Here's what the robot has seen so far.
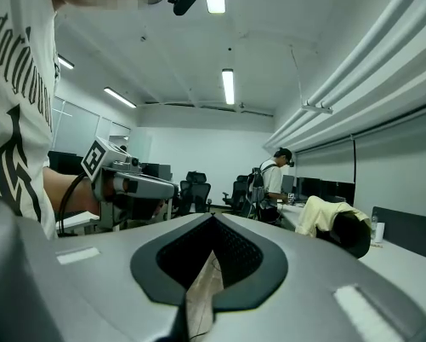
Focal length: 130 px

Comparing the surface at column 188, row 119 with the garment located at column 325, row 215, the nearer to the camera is the garment located at column 325, row 215.
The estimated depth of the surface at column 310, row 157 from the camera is 2.2m.
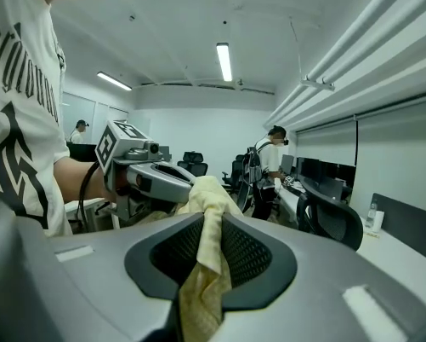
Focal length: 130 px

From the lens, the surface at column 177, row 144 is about 4.1m away.
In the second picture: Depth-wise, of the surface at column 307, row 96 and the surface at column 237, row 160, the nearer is the surface at column 307, row 96.
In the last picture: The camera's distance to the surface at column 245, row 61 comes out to 2.3m.
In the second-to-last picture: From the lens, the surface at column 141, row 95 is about 3.9m away.
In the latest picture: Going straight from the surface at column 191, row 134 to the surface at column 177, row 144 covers 0.6m.
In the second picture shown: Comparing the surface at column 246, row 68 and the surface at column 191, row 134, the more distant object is the surface at column 191, row 134.
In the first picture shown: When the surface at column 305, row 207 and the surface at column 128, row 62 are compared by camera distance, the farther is the surface at column 128, row 62.
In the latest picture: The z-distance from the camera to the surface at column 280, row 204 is 2.8m.
